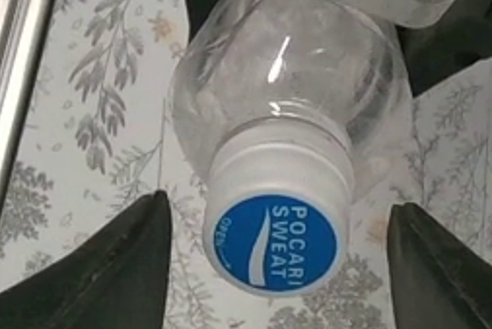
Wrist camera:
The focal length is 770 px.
required jaw opening for the bottle cap at (281,172): 2.8 cm
